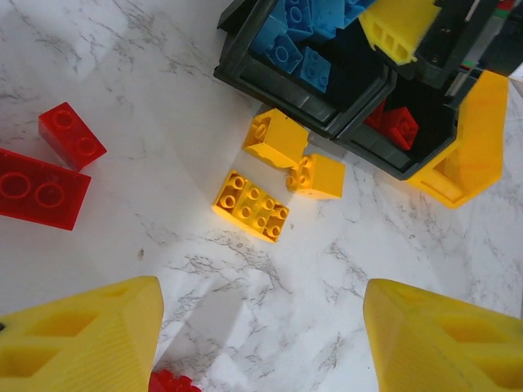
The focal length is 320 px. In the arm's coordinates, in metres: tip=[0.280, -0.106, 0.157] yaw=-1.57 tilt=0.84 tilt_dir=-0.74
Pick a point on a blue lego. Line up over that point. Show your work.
Blue lego: pixel (313, 69)
Going straight down, the gripper lands at: (132, 249)
Gap right in the image ≈ 0.143 m
Gap up in the image ≈ 0.155 m
Image right, in the arm's axes = (cos(yaw), sin(yaw)) = (cos(-1.57), sin(-1.57)) = (0.001, -1.000)
Image up, in the arm's axes = (-sin(yaw), cos(yaw)) = (1.000, 0.001)
Move = gap right × image right + gap up × image up = 0.143 × (0.001, -1.000) + 0.155 × (1.000, 0.001) = (0.155, -0.143) m
Target = tip + move = (0.280, -0.106) + (0.155, -0.143) = (0.435, -0.249) m
Distance to move = √(0.155² + (-0.143)²) = 0.211 m
Lined up before moving (within 0.02 m)? 0.211 ≥ 0.02, so no
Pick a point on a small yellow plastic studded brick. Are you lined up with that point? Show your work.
Small yellow plastic studded brick: pixel (242, 203)
Going straight down, the gripper lands at: (132, 249)
Gap right in the image ≈ 0.074 m
Gap up in the image ≈ 0.033 m
Image right, in the arm's axes = (cos(yaw), sin(yaw)) = (cos(-1.57), sin(-1.57)) = (0.001, -1.000)
Image up, in the arm's axes = (-sin(yaw), cos(yaw)) = (1.000, 0.001)
Move = gap right × image right + gap up × image up = 0.074 × (0.001, -1.000) + 0.033 × (1.000, 0.001) = (0.033, -0.074) m
Target = tip + move = (0.280, -0.106) + (0.033, -0.074) = (0.313, -0.180) m
Distance to move = √(0.033² + (-0.074)²) = 0.081 m
Lined up (within 0.02 m)? 0.081 ≥ 0.02, so no
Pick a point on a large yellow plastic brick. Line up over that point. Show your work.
Large yellow plastic brick: pixel (276, 139)
Going straight down, the gripper lands at: (132, 249)
Gap right in the image ≈ 0.096 m
Gap up in the image ≈ 0.083 m
Image right, in the arm's axes = (cos(yaw), sin(yaw)) = (cos(-1.57), sin(-1.57)) = (0.001, -1.000)
Image up, in the arm's axes = (-sin(yaw), cos(yaw)) = (1.000, 0.001)
Move = gap right × image right + gap up × image up = 0.096 × (0.001, -1.000) + 0.083 × (1.000, 0.001) = (0.083, -0.096) m
Target = tip + move = (0.280, -0.106) + (0.083, -0.096) = (0.363, -0.202) m
Distance to move = √(0.083² + (-0.096)²) = 0.127 m
Lined up before moving (within 0.02 m)? 0.127 ≥ 0.02, so no
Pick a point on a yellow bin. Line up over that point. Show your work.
Yellow bin: pixel (469, 165)
Going straight down, the gripper lands at: (132, 249)
Gap right in the image ≈ 0.399 m
Gap up in the image ≈ 0.092 m
Image right, in the arm's axes = (cos(yaw), sin(yaw)) = (cos(-1.57), sin(-1.57)) = (0.001, -1.000)
Image up, in the arm's axes = (-sin(yaw), cos(yaw)) = (1.000, 0.001)
Move = gap right × image right + gap up × image up = 0.399 × (0.001, -1.000) + 0.092 × (1.000, 0.001) = (0.092, -0.399) m
Target = tip + move = (0.280, -0.106) + (0.092, -0.399) = (0.372, -0.505) m
Distance to move = √(0.092² + (-0.399)²) = 0.409 m
Lined up before moving (within 0.02 m)? 0.409 ≥ 0.02, so no
